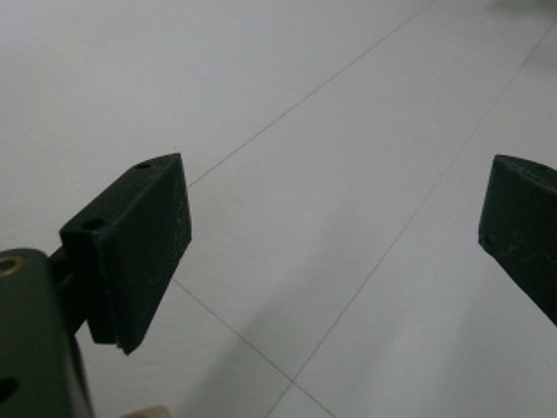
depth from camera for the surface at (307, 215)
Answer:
About 17 centimetres
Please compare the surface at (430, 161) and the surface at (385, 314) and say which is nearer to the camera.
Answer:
The surface at (385, 314)
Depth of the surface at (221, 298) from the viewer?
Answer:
About 15 centimetres
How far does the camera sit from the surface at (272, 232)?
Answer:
About 17 centimetres
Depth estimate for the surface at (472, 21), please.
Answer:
About 30 centimetres
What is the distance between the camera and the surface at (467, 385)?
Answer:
About 13 centimetres
